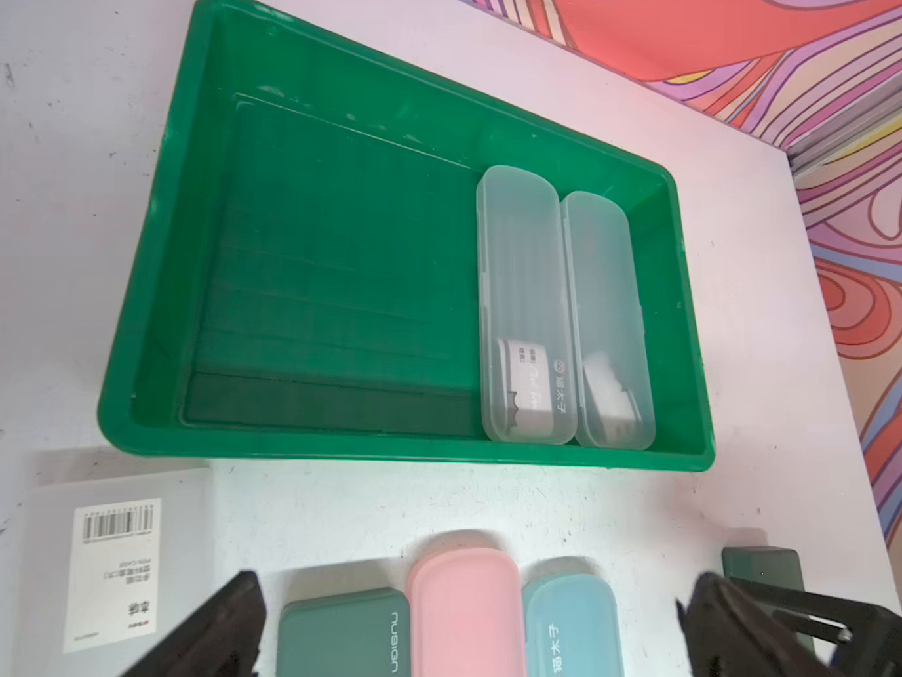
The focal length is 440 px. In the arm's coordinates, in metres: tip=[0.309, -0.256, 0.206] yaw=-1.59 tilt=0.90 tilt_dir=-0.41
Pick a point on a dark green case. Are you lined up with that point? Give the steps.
Dark green case: at (342, 671)
Where the gripper would land if lowered straight down: (329, 545)
Offset right in the image ≈ 0.009 m
Offset up in the image ≈ -0.056 m
Image right, in the arm's axes = (cos(yaw), sin(yaw)) = (cos(-1.59), sin(-1.59)) = (-0.019, -1.000)
Image up, in the arm's axes = (-sin(yaw), cos(yaw)) = (1.000, -0.019)
Move = offset right * image right + offset up * image up = 0.009 * (-0.019, -1.000) + (-0.056) * (1.000, -0.019) = (-0.056, -0.008) m
Target = tip + move = (0.309, -0.256) + (-0.056, -0.008) = (0.253, -0.264) m
Distance to move = sqrt((-0.056)^2 + (-0.008)^2) = 0.057 m
Lined up (within 0.02 m)? 0.057 >= 0.02, so no
